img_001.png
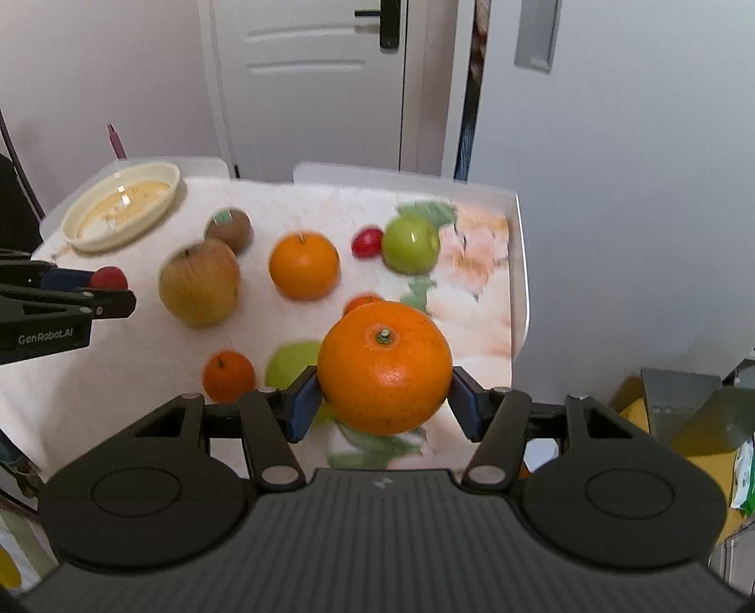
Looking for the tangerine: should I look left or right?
left

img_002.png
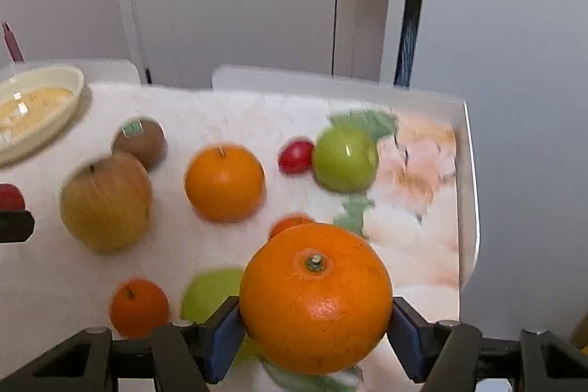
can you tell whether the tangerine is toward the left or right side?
left

